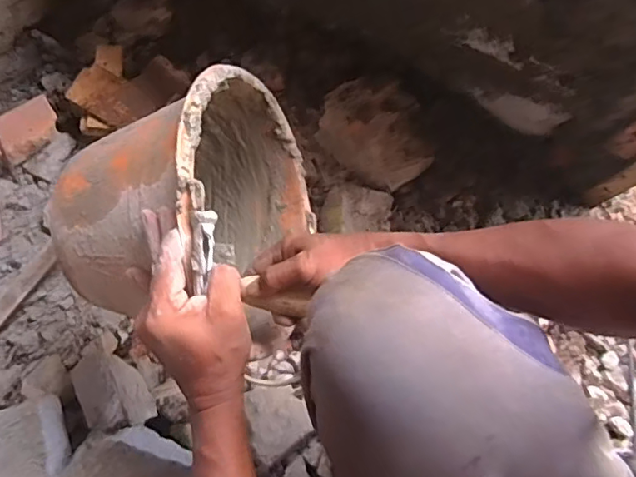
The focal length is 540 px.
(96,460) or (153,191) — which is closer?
(153,191)

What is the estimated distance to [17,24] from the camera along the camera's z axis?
0.830 m

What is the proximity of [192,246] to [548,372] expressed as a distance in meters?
0.268

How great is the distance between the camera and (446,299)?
34.4 cm

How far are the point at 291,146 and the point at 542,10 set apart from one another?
1.140 feet

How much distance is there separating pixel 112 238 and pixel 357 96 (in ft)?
1.654

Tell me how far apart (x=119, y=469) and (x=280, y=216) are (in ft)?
1.256

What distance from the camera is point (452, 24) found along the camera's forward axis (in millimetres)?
759

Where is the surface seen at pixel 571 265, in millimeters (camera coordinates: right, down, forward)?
(183, 19, 409)

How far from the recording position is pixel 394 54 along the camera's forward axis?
855 millimetres

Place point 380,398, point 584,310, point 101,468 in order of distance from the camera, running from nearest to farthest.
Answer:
point 380,398 < point 584,310 < point 101,468

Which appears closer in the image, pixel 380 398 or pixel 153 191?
pixel 380 398

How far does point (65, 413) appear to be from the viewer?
77.0 cm

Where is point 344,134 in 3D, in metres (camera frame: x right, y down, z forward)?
(0.040, -0.166, 0.852)

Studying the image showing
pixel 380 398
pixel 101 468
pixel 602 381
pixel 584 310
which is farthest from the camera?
pixel 602 381

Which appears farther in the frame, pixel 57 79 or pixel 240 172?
pixel 57 79

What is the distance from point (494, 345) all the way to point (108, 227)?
33.4cm

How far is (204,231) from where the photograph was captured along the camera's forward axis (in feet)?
1.375

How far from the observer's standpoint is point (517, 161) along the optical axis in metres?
0.884

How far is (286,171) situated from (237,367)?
289 mm

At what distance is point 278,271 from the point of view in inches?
19.08

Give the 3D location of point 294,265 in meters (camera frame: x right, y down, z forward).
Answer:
(-0.022, 0.022, 0.482)

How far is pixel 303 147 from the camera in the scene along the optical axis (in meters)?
0.876
